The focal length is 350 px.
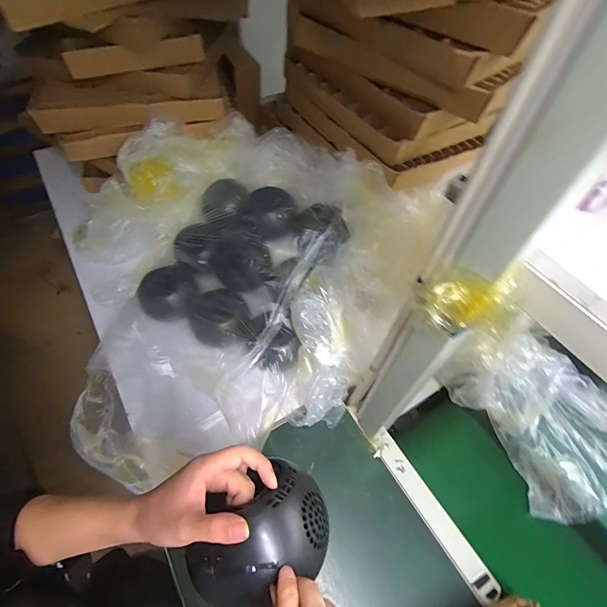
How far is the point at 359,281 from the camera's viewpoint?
74.6 centimetres

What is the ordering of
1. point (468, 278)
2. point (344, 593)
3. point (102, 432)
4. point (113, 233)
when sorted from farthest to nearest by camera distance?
point (113, 233)
point (102, 432)
point (344, 593)
point (468, 278)

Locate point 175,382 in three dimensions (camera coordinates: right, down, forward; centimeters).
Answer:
(-26.7, 16.5, 71.4)

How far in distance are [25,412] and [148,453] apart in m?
1.555

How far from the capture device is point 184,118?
93.4 centimetres

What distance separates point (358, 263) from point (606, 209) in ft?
1.567

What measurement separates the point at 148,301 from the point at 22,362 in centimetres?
149.7

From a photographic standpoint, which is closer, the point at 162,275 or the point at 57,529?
the point at 57,529

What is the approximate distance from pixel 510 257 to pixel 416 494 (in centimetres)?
54.3

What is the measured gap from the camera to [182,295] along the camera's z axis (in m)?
0.752

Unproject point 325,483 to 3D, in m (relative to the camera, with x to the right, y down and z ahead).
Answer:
(0.041, 0.335, 0.644)

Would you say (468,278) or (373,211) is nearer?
(468,278)

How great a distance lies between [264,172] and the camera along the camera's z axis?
0.924 meters

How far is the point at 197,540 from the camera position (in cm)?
27.2

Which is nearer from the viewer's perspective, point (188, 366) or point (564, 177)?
point (564, 177)

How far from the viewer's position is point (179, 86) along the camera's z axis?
91.7 cm

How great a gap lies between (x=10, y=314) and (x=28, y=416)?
52.4 cm

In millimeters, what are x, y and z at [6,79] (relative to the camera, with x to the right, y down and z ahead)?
(-1659, -1252, 1923)

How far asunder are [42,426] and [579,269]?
85.18 inches

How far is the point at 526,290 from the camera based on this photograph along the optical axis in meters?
0.290

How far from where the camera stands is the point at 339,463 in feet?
2.161

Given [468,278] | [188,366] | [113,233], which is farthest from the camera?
[113,233]

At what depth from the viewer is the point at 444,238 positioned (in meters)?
0.324
